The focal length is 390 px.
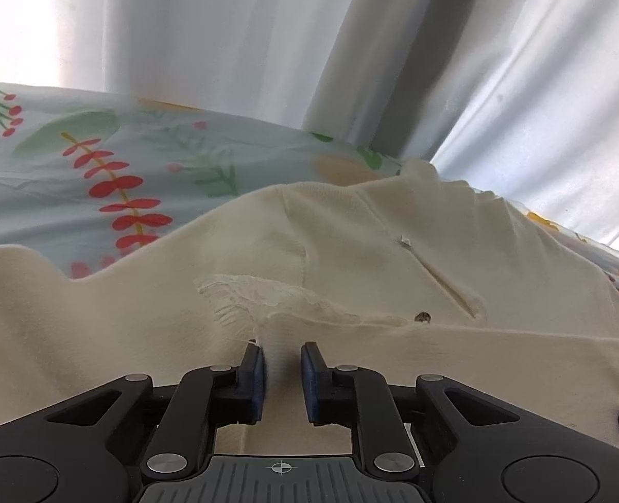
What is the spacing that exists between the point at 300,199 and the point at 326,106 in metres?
0.13

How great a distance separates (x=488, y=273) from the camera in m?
0.26

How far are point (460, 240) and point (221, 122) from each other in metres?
0.20

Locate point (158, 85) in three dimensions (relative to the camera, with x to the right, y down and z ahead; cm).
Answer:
(-12.8, -14.5, 29.3)

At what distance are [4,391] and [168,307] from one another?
8.5 cm

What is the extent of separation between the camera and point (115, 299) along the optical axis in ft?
0.53

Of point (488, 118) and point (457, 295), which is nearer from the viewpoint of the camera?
point (457, 295)

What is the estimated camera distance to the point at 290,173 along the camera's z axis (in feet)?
0.87

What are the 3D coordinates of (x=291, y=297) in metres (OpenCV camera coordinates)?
(-0.008, 0.020, 0.170)

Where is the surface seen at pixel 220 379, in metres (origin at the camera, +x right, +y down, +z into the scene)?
(-0.023, 0.033, 0.094)

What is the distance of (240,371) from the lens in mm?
102

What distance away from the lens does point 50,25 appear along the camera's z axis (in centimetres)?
24.5

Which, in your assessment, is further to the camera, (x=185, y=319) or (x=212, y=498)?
(x=185, y=319)

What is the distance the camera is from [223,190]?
0.24 metres

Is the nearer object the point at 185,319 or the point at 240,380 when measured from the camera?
the point at 240,380

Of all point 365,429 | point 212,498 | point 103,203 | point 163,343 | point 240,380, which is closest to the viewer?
point 212,498

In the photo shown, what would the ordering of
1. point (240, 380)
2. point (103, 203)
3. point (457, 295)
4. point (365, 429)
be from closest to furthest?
point (365, 429), point (240, 380), point (103, 203), point (457, 295)

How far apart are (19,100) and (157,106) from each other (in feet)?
0.42

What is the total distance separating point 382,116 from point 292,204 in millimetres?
167

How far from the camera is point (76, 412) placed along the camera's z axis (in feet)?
0.23

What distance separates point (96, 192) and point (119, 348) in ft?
0.38

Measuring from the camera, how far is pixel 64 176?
0.671 ft

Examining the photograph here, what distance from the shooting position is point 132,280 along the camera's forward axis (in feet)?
0.56
